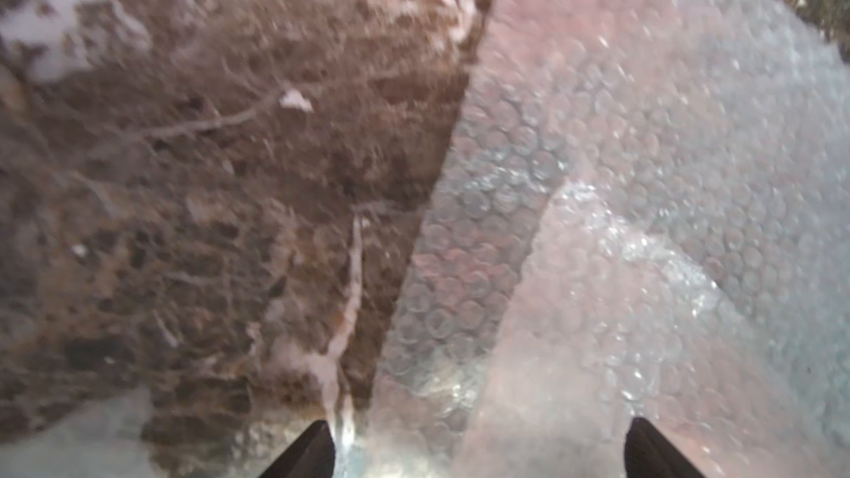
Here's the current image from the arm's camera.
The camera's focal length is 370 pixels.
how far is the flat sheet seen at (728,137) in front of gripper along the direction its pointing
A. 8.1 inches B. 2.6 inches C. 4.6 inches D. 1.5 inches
C

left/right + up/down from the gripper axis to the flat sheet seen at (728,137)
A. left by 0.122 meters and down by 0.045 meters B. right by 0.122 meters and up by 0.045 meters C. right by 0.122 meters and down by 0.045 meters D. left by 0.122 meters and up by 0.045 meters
B

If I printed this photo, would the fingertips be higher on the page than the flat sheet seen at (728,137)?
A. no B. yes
A

